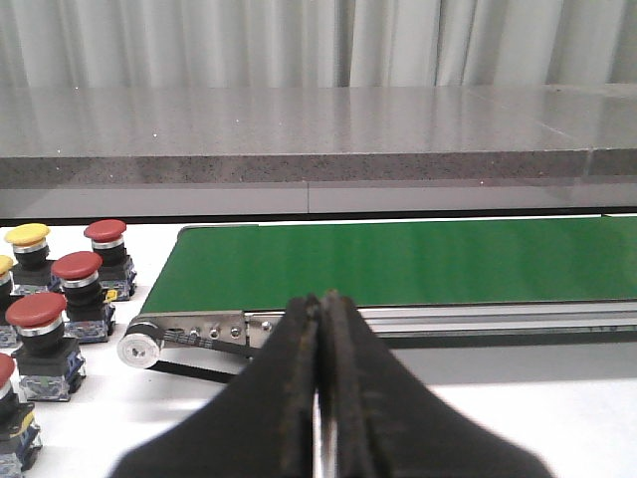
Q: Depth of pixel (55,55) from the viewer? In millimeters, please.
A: ~1145mm
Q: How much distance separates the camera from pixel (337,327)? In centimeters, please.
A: ~10.1cm
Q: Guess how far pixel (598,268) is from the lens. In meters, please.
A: ~0.398m
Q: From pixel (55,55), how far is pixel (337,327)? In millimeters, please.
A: ~1278mm
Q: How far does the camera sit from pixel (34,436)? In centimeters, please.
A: ~31.2cm
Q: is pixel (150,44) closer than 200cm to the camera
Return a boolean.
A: true
